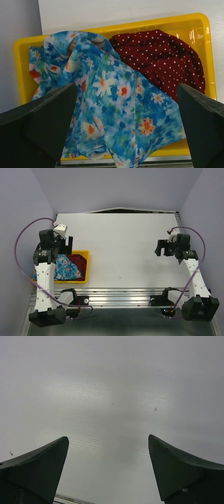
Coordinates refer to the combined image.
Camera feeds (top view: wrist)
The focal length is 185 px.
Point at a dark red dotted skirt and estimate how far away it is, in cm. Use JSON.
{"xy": [162, 56], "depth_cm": 34.7}
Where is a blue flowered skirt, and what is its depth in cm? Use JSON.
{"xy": [110, 111], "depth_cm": 28.8}
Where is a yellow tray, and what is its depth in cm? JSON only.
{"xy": [198, 30], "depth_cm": 33.3}
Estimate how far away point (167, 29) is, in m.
0.354
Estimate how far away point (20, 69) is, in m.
0.369
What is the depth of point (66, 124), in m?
0.127
